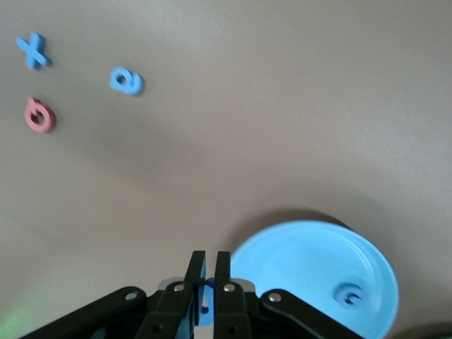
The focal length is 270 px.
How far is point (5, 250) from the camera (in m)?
0.387
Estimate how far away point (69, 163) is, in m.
0.338
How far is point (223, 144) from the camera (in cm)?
30.7
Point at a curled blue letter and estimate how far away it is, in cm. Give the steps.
Pixel: (128, 80)
Endpoints: (110, 75), (143, 88)
Apparent span = √((143 − 110)² + (88 − 75)²) = 35 px
True span ≈ 3.8 cm
Depth = focal length × true span ÷ apparent span = 270 × 3.8 ÷ 35 = 29.3 cm
